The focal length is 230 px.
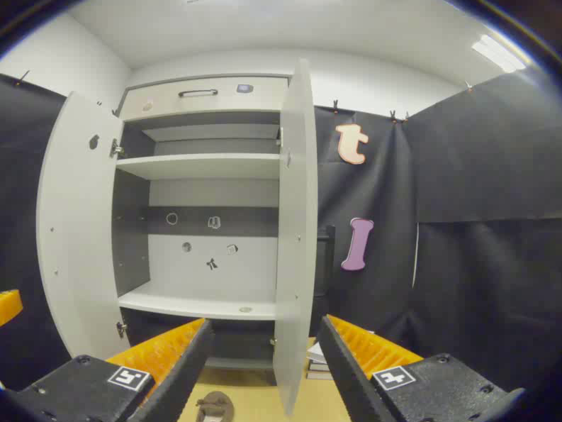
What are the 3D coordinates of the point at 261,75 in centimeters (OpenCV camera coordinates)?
(-4.7, -46.2, 56.4)

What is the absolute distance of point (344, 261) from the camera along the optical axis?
1.12m

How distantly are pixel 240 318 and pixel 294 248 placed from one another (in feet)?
1.02

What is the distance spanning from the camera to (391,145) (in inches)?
46.75

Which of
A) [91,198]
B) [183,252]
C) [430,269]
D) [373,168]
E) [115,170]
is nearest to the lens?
[91,198]

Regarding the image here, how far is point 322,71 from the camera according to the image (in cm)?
129.4

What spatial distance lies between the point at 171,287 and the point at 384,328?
3.815 feet

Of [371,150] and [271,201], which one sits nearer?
[271,201]

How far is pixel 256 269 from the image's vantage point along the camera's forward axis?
2.635ft

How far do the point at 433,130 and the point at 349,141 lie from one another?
0.50 meters

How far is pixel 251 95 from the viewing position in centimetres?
54.9

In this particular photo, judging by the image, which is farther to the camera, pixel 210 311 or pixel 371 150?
pixel 371 150

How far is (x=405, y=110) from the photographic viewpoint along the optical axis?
4.043ft

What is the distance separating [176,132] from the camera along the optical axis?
685 mm

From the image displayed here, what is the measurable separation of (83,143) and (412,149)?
1457 millimetres

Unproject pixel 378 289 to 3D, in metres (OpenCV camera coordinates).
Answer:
(0.540, 0.465, 1.091)

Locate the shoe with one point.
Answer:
(214, 415)

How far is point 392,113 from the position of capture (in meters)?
1.21
